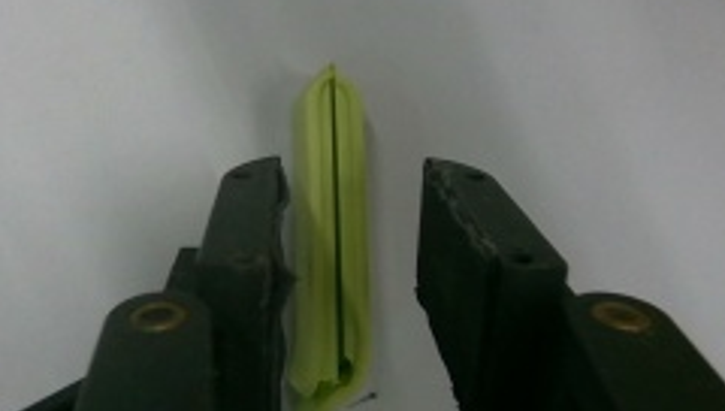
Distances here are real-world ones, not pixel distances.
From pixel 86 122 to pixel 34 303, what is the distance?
0.109 feet

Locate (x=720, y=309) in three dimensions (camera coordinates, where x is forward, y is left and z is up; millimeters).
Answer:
(148, -76, -22)

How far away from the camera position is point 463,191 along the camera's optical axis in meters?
0.090

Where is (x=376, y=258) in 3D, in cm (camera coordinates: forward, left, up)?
(12.8, -0.2, -1.0)

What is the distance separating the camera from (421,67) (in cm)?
13.3

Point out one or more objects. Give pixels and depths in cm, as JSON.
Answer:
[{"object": "green pod", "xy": [333, 252], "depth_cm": 10.8}]

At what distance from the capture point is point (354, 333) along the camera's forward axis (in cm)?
11.0

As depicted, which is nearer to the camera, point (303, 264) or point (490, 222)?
point (490, 222)

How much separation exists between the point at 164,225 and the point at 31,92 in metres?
0.034

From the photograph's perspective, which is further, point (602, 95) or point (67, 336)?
point (602, 95)

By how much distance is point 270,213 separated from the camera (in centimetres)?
8.5

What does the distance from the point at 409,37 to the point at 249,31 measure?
1.27 inches

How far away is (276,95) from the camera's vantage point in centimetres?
12.4

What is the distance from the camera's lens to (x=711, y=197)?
0.149 meters

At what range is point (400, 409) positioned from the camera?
12.7cm

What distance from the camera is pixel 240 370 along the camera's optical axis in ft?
0.248

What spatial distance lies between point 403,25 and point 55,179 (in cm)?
7.3

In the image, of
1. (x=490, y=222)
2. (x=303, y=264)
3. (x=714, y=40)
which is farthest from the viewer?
(x=714, y=40)
